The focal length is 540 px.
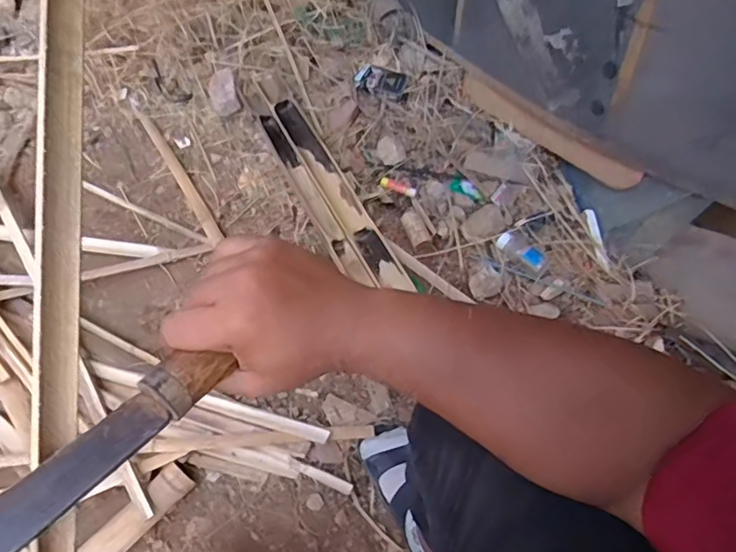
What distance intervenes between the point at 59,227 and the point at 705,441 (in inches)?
15.40

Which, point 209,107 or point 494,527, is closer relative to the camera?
point 494,527

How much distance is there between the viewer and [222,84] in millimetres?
1194

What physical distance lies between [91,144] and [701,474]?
1270mm

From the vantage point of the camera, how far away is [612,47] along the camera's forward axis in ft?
2.67

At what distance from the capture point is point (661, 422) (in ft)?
1.00

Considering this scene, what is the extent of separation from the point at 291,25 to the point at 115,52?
41.6 cm

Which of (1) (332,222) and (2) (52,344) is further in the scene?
(1) (332,222)

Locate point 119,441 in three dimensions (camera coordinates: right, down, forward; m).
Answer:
(-0.134, 0.089, 0.289)

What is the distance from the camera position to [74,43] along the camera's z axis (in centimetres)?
36.5

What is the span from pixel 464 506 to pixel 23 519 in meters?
0.30

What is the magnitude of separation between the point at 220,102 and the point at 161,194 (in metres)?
0.24

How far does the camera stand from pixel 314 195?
1.06 m

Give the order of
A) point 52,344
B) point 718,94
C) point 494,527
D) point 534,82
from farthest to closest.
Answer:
point 534,82 → point 718,94 → point 494,527 → point 52,344

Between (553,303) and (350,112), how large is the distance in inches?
22.27

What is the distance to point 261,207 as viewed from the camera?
110.2 centimetres

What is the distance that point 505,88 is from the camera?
1075 millimetres

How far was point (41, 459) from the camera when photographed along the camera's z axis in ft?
0.91

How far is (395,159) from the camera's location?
1.09 m

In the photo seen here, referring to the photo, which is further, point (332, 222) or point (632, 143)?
point (332, 222)

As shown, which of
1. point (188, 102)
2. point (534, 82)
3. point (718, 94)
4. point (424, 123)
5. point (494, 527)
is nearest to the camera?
point (494, 527)

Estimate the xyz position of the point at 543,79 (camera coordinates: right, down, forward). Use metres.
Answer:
(0.306, -0.343, 0.956)

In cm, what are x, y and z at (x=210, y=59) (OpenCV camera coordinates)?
(-37.1, -50.7, 129.0)
